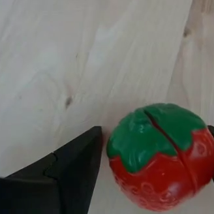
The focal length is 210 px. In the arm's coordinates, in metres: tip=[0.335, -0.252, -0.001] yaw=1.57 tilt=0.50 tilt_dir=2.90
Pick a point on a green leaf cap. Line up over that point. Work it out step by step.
Green leaf cap: pixel (136, 138)
Spot straight below the gripper: (147, 135)
Error right in the image ≈ -0.010 m
Error up in the image ≈ -0.001 m
Image right, in the arm's axes = (cos(yaw), sin(yaw)) = (cos(1.57), sin(1.57)) = (0.001, 1.000)
Image up, in the arm's axes = (-sin(yaw), cos(yaw)) = (-1.000, 0.001)
Move = error right × image right + error up × image up = -0.010 × (0.001, 1.000) + (-0.001) × (-1.000, 0.001) = (0.001, -0.010) m
New position = tip + move = (0.335, -0.252) + (0.001, -0.010) = (0.336, -0.262) m
Length of the move = √(0.001² + (-0.010)²) = 0.010 m
Lined up already (within 0.02 m)? 0.010 < 0.02, so yes
